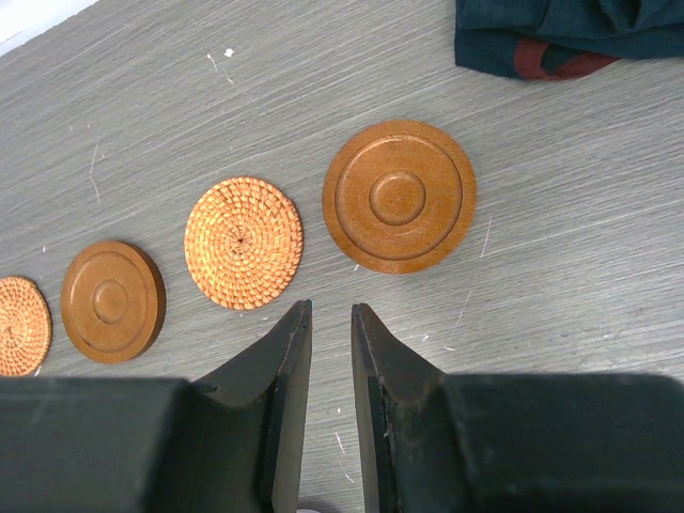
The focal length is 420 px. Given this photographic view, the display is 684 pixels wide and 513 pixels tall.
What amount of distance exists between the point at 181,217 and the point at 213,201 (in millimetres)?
37

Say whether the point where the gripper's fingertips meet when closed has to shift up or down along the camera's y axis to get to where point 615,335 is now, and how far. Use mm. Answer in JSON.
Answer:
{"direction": "down", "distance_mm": 29}

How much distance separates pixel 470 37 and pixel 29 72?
1.396 ft

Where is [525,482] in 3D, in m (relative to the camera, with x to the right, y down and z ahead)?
(0.013, 0.016, 0.029)

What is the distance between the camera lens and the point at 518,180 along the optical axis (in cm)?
28.4

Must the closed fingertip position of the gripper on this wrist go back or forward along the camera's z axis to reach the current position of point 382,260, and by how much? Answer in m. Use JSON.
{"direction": "forward", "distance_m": 0.151}

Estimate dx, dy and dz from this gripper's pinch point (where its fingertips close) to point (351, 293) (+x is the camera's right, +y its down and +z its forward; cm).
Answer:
(1.3, 0.6, 16.7)

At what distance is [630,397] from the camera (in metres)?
0.033

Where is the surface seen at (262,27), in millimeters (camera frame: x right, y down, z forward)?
(-61, -193, 344)

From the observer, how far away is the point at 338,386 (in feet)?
1.042

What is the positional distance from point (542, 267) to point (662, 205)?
0.079 metres

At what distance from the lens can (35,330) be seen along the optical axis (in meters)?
0.401

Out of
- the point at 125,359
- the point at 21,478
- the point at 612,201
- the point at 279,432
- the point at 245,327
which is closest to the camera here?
the point at 21,478

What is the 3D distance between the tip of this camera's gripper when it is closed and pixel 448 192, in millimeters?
172

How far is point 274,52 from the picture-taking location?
34.0 centimetres

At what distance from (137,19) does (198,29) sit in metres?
0.068

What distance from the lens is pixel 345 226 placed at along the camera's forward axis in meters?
0.309

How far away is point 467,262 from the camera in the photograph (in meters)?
0.292

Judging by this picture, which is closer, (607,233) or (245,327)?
(607,233)

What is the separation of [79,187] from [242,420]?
1.410 feet

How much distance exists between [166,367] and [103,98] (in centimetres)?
25.6

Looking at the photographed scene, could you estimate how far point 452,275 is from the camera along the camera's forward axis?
29.5 centimetres

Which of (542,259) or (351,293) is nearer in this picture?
(542,259)

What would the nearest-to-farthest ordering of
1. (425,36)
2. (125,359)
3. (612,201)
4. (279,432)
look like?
(279,432)
(612,201)
(425,36)
(125,359)

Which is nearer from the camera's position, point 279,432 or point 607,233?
point 279,432

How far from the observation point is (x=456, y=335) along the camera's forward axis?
293 mm

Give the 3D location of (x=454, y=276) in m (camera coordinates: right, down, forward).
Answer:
(0.083, 0.010, 0.295)
